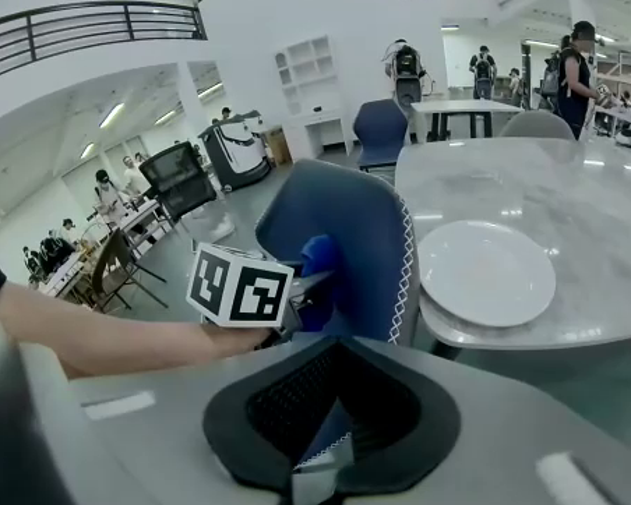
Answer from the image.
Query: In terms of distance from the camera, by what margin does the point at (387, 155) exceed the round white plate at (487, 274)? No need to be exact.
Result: 1.2 m
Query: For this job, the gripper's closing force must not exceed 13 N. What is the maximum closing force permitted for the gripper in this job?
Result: The maximum permitted closing force is 13 N.
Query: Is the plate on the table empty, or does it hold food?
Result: It is empty.
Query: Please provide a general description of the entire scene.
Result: The photo shows a bright, spacious indoor room with white walls, tables and several chairs, and a number of people in the background. In the foreground, an arm extends towards a blue chair beside a cube bearing black and white markers. A light-coloured table with dishware stands on the right.
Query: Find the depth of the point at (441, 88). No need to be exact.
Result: 2.2 m
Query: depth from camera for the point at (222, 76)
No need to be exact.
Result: 3.0 m
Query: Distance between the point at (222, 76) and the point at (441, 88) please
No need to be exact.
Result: 3.7 m
